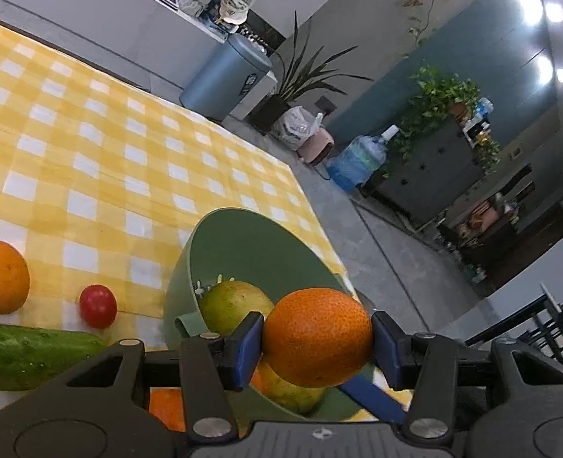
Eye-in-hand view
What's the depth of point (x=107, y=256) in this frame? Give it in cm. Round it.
28
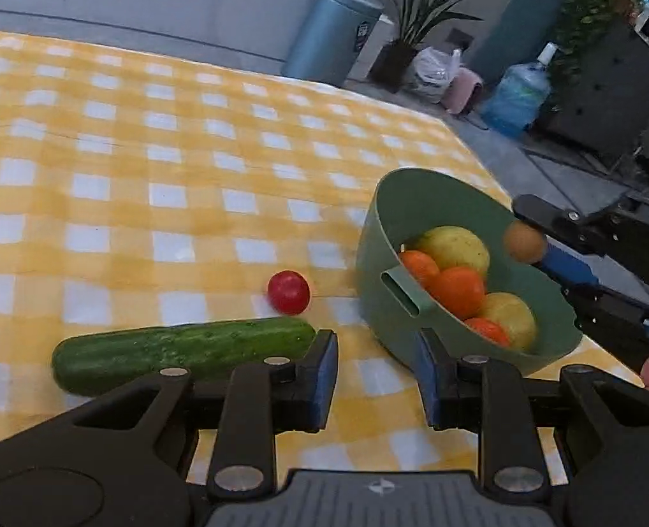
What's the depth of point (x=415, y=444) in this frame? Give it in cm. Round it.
29
